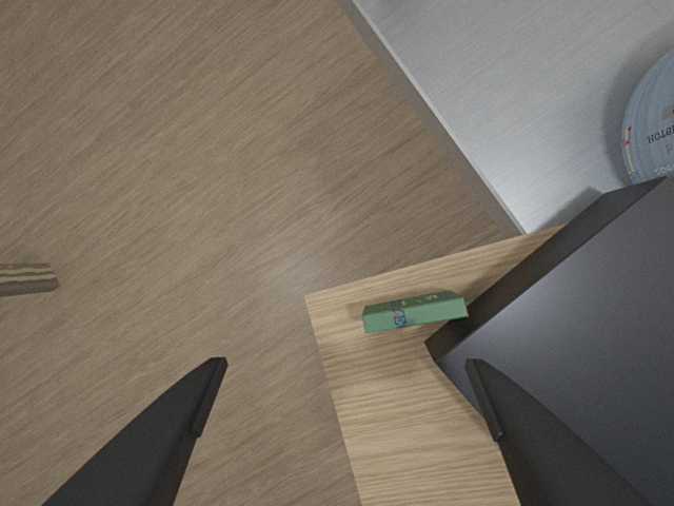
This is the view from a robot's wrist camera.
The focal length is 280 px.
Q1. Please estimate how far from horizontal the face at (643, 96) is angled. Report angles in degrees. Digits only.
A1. 89

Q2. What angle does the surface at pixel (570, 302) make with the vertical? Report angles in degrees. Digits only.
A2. 90

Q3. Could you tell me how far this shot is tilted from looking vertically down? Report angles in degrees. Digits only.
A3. 9

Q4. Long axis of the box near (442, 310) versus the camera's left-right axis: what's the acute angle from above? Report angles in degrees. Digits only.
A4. 12

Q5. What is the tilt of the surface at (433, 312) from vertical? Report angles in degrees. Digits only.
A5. 90

